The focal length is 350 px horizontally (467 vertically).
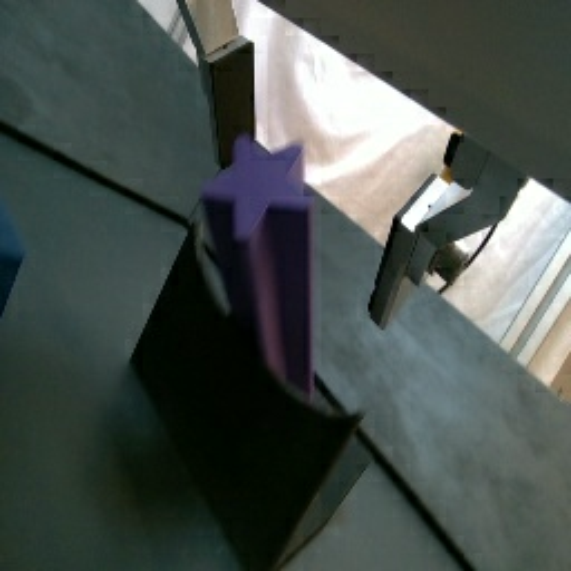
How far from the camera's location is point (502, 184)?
3.43 inches

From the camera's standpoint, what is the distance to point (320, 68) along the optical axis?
0.725 m

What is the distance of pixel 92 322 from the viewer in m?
0.210

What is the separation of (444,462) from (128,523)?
0.310 meters

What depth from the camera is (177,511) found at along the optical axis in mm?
152

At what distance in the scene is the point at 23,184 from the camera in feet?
0.922

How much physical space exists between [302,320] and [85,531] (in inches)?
4.01

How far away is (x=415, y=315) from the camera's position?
1.442 feet

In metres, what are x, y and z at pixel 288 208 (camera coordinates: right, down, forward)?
(0.004, -0.021, 0.125)

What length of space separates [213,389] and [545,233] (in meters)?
0.538

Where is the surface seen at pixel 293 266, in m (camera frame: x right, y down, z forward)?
(0.006, -0.006, 0.140)

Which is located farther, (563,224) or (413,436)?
(563,224)

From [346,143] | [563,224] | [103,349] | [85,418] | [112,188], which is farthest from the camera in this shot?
[346,143]

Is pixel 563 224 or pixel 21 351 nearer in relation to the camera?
pixel 21 351

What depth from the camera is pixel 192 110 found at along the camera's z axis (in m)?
0.546

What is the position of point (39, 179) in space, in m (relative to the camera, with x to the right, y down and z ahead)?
(-0.213, -0.072, 0.307)

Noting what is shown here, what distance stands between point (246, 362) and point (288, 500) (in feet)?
0.162

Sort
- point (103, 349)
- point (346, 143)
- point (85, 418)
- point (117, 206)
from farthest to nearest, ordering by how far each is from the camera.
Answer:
point (346, 143) > point (117, 206) > point (103, 349) > point (85, 418)

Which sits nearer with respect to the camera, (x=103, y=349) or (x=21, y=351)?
(x=21, y=351)

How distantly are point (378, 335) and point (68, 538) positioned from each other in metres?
0.359

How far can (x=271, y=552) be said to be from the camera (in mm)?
149

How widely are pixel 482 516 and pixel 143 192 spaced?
46.4 cm

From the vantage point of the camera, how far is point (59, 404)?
15.2 cm
